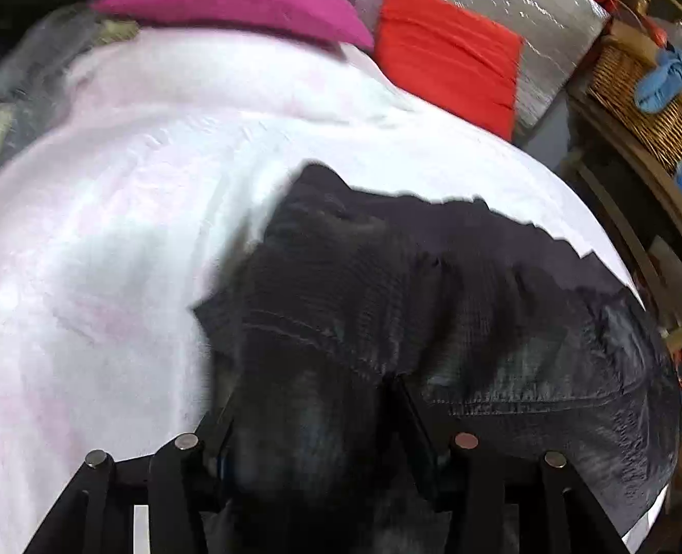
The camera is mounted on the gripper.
**Question:** Could you estimate how far pixel column 81, row 319 is from the camera? I need it in m. A rough figure will do. Reply in plain English.
**Answer:** About 0.14 m.

**Question:** I'd like the distance from the camera to the red cushion at column 448, row 54. I need it in m. A rough figure will do. Reply in plain English.
**Answer:** Close to 0.57 m.

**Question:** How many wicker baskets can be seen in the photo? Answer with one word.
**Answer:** One

**Question:** Pixel column 253, row 429 is how far from the camera? I need it in m. A rough figure will do. Reply in plain English.
**Answer:** Roughly 0.09 m from the viewpoint.

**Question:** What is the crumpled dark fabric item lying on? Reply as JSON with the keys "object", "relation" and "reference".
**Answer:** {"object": "crumpled black garment", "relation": "on", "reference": "white sheet"}

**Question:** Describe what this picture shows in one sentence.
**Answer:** A robot or hand-held gripper's black jaws reach toward a crumpled black garment lying on a pale bed-like surface, with colourful cushion-like items and a wicker basket in the background.

